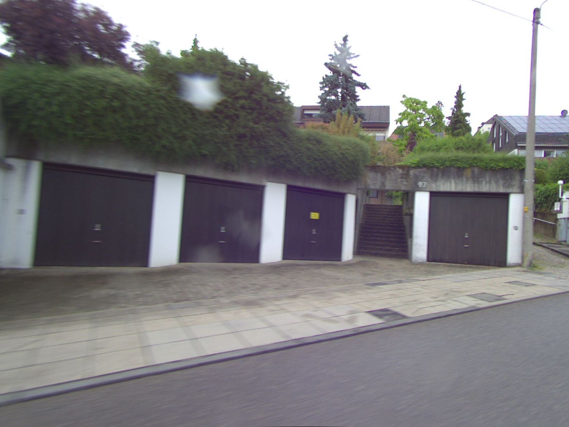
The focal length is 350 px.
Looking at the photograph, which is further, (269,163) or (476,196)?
(476,196)

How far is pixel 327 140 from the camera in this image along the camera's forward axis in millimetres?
11623

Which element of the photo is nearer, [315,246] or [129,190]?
[129,190]

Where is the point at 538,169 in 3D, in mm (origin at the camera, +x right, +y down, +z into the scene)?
(15508, -2567, 20407)

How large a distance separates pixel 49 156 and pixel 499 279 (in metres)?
10.9

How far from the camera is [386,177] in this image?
12.2 meters

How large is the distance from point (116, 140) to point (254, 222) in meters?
4.31

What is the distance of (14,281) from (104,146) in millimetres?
3485

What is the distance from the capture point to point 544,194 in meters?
17.3

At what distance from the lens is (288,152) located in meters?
10.7

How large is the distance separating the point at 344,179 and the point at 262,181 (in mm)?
3103

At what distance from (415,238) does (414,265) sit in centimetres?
150

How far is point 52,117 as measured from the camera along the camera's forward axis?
805cm

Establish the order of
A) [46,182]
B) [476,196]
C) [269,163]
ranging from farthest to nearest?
1. [476,196]
2. [269,163]
3. [46,182]

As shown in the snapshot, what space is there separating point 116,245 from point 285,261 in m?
4.65

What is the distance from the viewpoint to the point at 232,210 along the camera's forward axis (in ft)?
35.1

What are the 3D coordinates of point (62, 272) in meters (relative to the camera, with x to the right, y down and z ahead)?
(-5.06, 1.28, 8.34)

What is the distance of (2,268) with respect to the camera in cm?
807

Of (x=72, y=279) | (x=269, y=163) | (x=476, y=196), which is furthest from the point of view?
(x=476, y=196)

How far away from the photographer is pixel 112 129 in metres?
8.61

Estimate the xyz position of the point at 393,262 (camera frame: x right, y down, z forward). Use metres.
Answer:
(3.65, 1.57, 11.48)

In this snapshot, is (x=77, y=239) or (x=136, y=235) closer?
(x=77, y=239)

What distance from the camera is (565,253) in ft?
42.7
